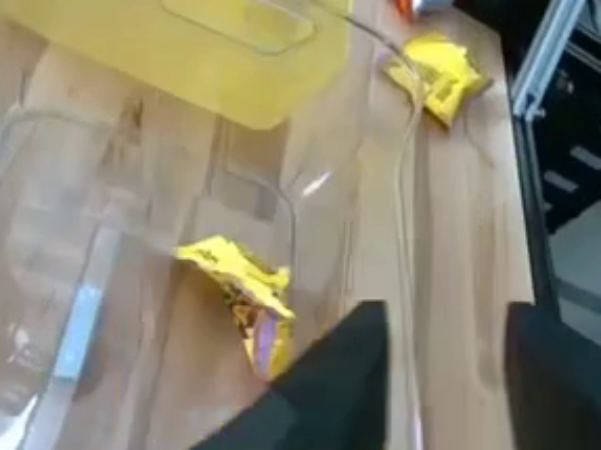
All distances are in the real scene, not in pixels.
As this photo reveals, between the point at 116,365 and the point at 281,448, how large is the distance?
236mm

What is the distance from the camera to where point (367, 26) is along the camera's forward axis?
0.50m

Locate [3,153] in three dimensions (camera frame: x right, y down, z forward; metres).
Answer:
(-0.127, -0.031, 0.313)

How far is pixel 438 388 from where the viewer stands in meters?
0.35

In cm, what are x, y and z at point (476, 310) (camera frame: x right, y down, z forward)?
(10.6, 5.1, 39.7)

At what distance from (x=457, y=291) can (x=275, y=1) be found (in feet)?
0.74

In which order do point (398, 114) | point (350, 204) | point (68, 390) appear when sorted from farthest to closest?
point (398, 114) → point (350, 204) → point (68, 390)

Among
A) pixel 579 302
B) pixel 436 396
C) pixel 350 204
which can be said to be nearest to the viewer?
pixel 436 396

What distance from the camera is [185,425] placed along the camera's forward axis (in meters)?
0.28

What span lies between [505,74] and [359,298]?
1.001 ft

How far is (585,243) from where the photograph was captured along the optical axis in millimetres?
2087

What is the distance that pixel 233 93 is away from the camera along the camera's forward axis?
0.37 m

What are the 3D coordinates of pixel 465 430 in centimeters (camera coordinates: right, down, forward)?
(8.7, 10.7, 34.6)

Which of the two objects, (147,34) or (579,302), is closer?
(147,34)

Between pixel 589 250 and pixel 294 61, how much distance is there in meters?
1.99

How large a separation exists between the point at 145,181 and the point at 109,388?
0.341 ft

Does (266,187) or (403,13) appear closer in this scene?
(266,187)

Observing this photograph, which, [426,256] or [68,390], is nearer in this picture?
[68,390]

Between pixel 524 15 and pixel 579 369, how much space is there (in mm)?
563

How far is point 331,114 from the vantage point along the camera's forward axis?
0.43 meters

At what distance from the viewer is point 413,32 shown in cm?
52.8

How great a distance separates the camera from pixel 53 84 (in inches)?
13.56

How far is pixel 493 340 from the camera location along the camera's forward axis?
1.281 feet
